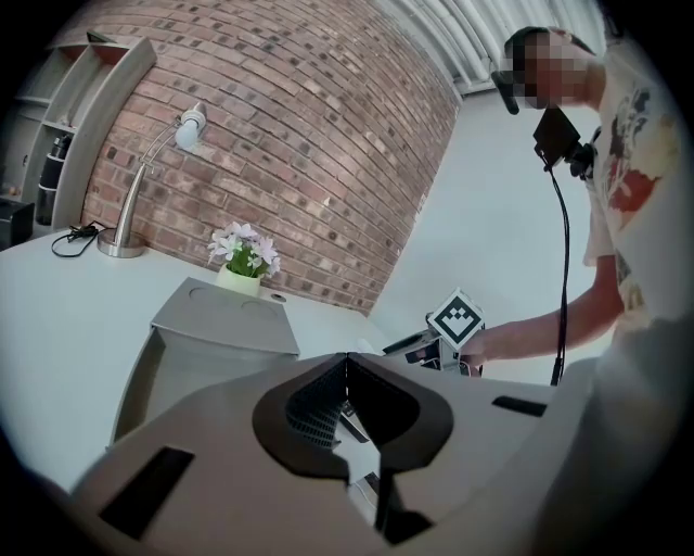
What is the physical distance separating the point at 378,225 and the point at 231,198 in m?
0.629

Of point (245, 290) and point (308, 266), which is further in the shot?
point (308, 266)

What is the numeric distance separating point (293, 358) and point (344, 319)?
16.86 inches

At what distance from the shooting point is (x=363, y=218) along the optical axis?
2.352 feet

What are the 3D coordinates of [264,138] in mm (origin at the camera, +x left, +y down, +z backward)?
(266, -446, -413)

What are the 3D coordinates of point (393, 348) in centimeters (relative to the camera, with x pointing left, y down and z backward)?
(-9.7, 14.9, -30.7)

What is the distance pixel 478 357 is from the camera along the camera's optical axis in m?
0.207

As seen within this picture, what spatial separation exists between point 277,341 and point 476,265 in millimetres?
823

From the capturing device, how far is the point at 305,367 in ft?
0.278

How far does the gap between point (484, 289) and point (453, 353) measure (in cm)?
58.4

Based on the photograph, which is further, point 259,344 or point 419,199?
point 419,199

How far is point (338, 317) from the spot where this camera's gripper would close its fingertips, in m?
0.581

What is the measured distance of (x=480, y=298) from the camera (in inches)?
23.01

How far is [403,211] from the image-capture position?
82.7 centimetres

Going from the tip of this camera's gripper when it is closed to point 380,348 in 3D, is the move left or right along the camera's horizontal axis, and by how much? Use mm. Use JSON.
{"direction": "right", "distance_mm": 121}

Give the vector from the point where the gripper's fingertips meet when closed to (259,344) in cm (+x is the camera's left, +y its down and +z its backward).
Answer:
(14.8, 6.2, -12.8)

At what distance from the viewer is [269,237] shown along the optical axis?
542 mm

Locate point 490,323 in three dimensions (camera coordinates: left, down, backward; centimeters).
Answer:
(-59.7, 20.1, -52.7)

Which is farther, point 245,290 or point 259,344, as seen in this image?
point 245,290

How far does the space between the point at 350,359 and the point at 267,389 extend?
0.176 ft

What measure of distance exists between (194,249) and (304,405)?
23.96 inches

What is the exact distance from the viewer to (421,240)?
0.857 metres

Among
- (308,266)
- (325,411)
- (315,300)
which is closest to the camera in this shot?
(325,411)

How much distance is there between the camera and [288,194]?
52.6 cm

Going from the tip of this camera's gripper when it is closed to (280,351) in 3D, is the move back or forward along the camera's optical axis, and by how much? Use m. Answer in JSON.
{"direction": "forward", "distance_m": 0.141}

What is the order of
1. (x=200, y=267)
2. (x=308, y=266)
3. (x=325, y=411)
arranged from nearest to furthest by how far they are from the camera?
1. (x=325, y=411)
2. (x=200, y=267)
3. (x=308, y=266)

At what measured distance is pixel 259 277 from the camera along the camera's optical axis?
0.442 m
